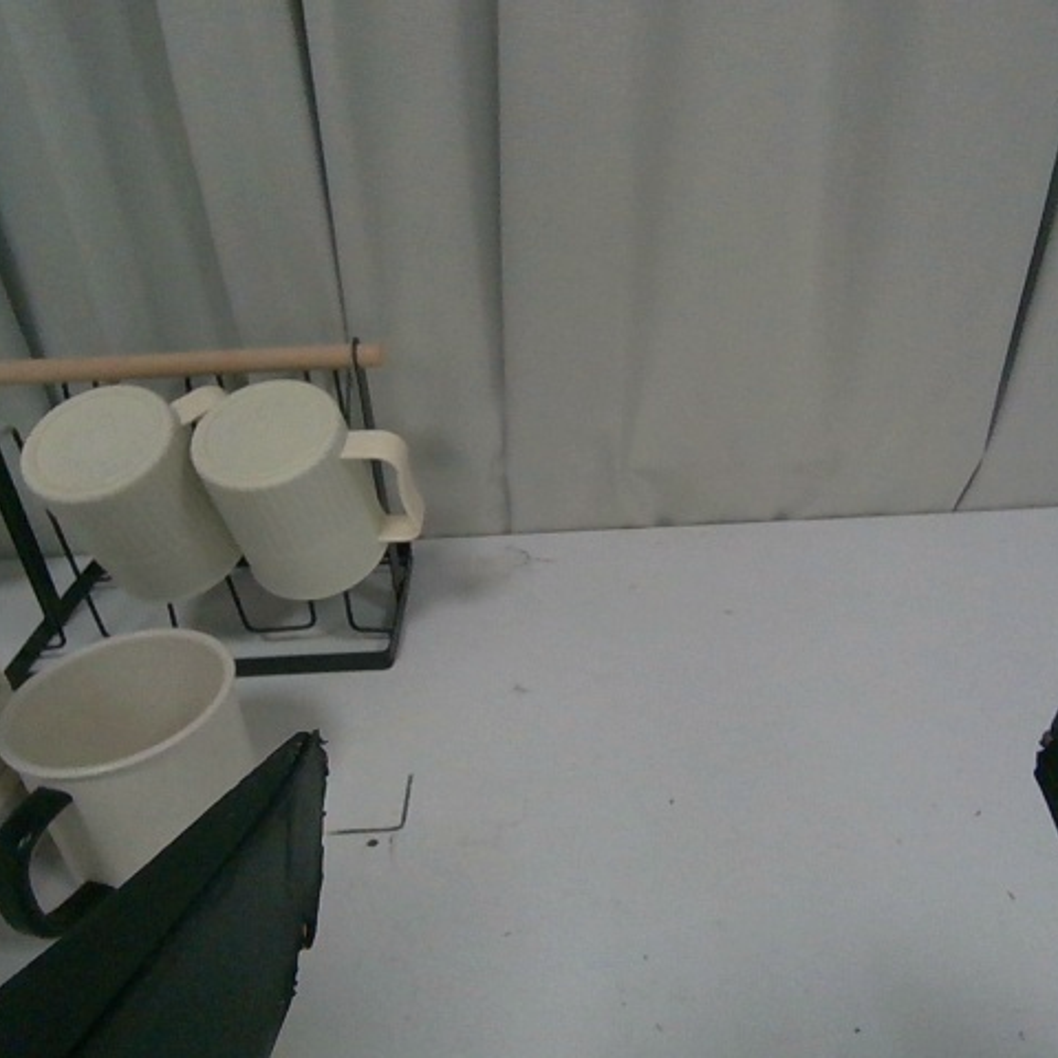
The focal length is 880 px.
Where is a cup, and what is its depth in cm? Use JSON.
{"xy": [278, 461], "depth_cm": 42.4}
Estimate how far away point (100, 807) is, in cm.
34.3
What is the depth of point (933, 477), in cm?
64.1
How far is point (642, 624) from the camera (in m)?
0.558
